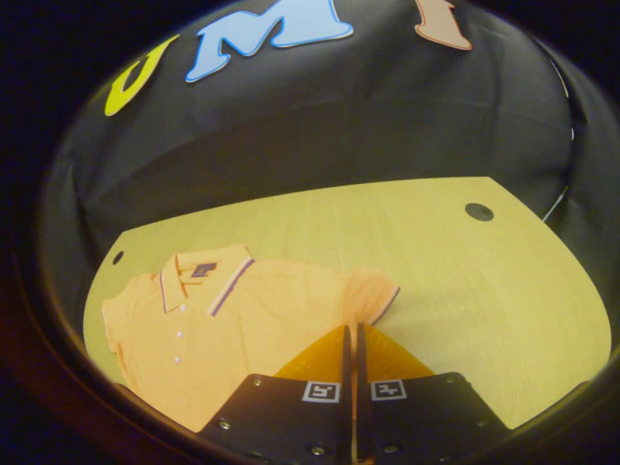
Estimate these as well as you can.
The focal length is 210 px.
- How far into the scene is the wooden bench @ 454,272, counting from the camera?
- Maybe 18.9 centimeters.
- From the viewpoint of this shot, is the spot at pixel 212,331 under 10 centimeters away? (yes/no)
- no
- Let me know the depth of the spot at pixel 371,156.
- I'd say 37.3 centimeters.
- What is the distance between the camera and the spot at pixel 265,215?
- The camera is 36.6 centimeters from the spot at pixel 265,215.
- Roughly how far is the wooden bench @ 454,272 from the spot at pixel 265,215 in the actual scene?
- My estimate is 31.4 centimeters.
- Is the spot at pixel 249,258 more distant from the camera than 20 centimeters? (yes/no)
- yes
